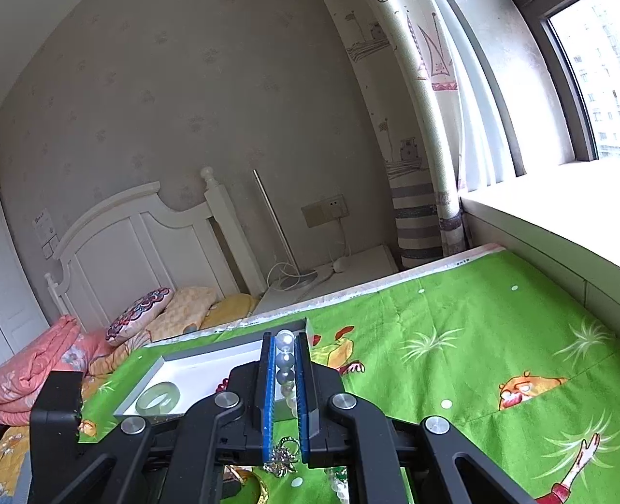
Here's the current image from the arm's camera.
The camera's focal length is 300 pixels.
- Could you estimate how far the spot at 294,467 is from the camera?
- The spot at 294,467 appears at a camera distance of 21.3 centimetres.
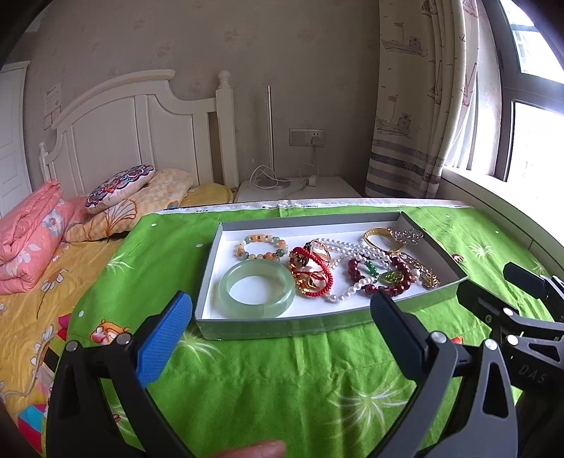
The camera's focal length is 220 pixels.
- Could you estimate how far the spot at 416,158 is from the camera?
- The spot at 416,158 appears at a camera distance of 68.7 centimetres.
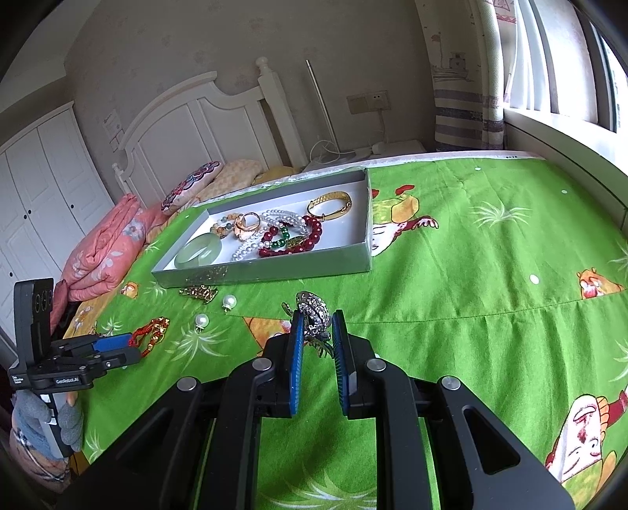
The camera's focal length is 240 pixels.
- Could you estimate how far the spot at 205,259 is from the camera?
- The spot at 205,259 appears at a camera distance of 29.4 centimetres.
